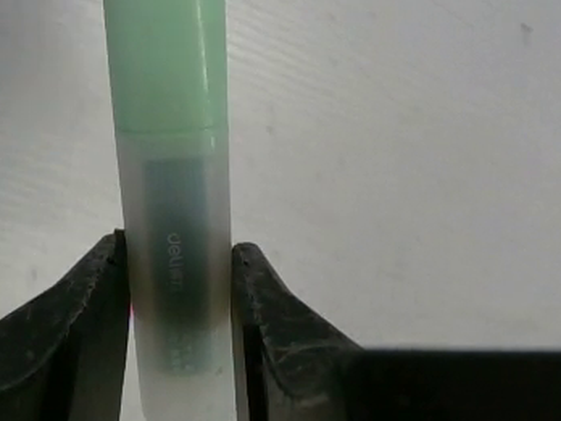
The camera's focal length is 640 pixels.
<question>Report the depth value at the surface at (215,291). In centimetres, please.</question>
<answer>~14 cm</answer>
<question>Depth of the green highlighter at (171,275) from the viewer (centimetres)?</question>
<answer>~13 cm</answer>
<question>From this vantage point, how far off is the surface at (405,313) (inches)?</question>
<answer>~13 in</answer>
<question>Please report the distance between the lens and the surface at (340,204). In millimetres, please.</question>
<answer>~294 mm</answer>
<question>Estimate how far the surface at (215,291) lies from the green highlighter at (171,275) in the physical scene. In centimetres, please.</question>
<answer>~1 cm</answer>
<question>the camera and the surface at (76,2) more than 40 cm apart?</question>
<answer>No</answer>
